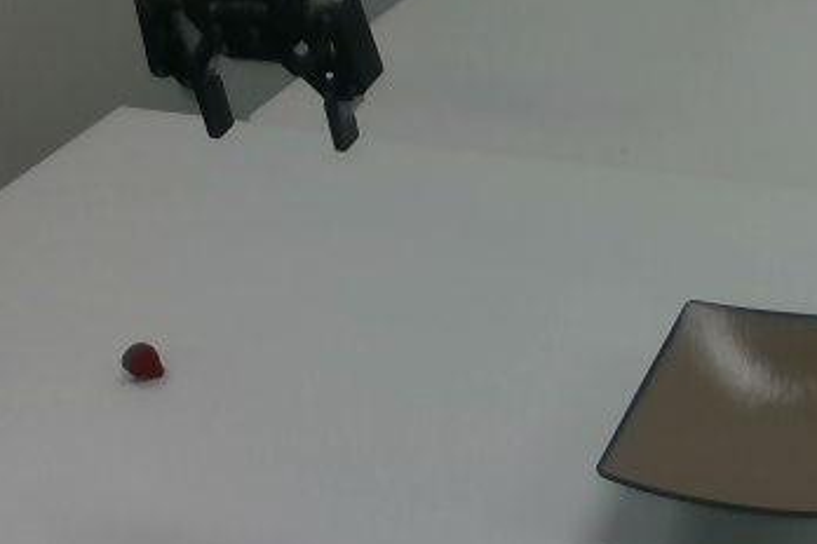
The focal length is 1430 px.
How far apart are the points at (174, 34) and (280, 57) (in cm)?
8.7
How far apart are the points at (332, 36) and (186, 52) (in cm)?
12.9
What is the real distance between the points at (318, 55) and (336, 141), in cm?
5.7
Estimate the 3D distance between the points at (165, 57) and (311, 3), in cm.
11.6
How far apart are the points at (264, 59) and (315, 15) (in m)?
0.050
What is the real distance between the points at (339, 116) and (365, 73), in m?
0.036
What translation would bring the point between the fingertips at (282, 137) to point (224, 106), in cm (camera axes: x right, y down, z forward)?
-4.0, -2.1, 0.9
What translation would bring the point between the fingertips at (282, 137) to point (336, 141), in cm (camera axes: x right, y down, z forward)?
4.0, 0.5, -2.7
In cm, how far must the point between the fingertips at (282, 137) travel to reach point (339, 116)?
5.6
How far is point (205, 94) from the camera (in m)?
0.907
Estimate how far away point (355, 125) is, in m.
0.895
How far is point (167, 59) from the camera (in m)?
0.895
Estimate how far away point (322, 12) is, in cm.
83.3
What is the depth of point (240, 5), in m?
0.851
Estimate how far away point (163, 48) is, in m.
0.891
